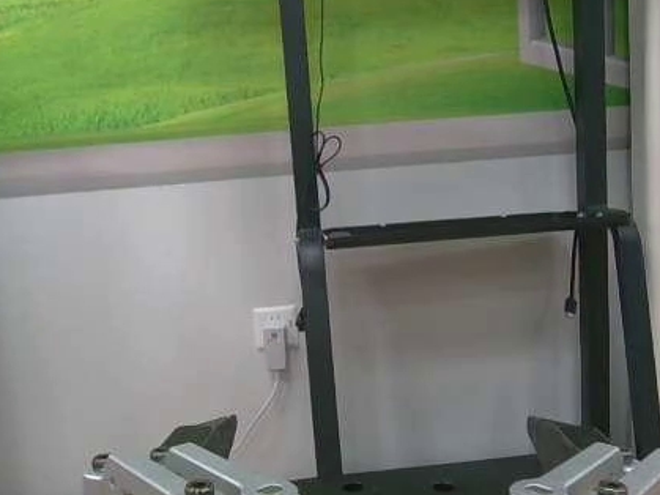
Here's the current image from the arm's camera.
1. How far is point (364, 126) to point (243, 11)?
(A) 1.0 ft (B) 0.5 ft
(A) 1.0 ft
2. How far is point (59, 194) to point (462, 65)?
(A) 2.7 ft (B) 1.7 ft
(A) 2.7 ft
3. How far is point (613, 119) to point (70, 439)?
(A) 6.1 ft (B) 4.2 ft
(B) 4.2 ft
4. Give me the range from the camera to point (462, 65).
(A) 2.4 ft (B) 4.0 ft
(B) 4.0 ft
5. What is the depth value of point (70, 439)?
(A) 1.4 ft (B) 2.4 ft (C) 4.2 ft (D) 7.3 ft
(C) 4.2 ft
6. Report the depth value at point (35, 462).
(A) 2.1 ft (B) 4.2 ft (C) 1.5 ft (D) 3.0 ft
(B) 4.2 ft
